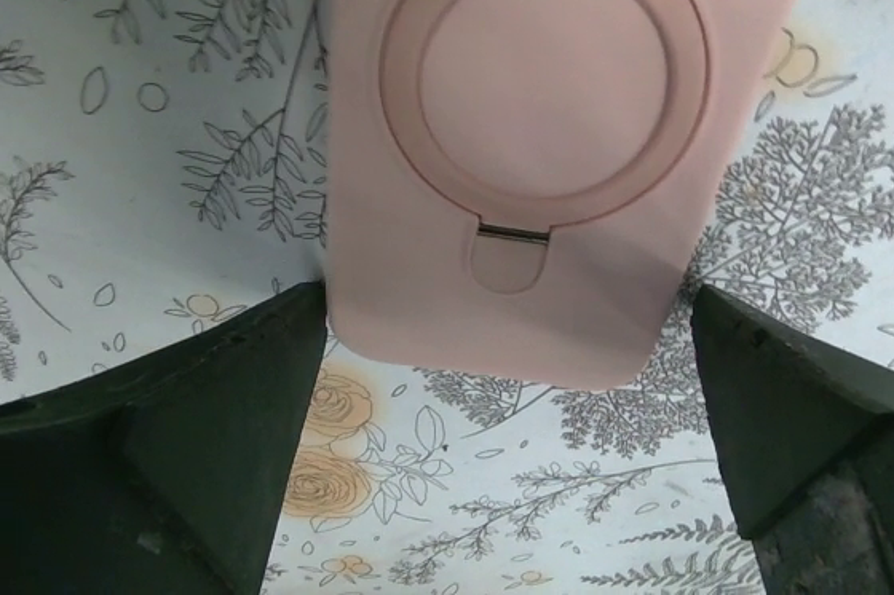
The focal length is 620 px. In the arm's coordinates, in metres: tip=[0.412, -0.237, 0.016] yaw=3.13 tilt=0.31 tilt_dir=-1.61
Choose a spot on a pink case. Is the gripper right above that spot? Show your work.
Pink case: pixel (562, 0)
Spot straight below the gripper: (505, 298)
Error right in the picture ≈ 0.008 m
Error up in the picture ≈ 0.071 m
Picture right, in the arm's axes = (cos(yaw), sin(yaw)) = (cos(3.13), sin(3.13)) = (-1.000, 0.012)
Picture up, in the arm's axes = (-sin(yaw), cos(yaw)) = (-0.012, -1.000)
Move = error right × picture right + error up × picture up = 0.008 × (-1.000, 0.012) + 0.071 × (-0.012, -1.000) = (-0.009, -0.071) m
New position = tip + move = (0.412, -0.237) + (-0.009, -0.071) = (0.403, -0.308) m
Length of the move = √((-0.009)² + (-0.071)²) = 0.072 m
Lined up (within 0.02 m)? 0.072 ≥ 0.02, so no
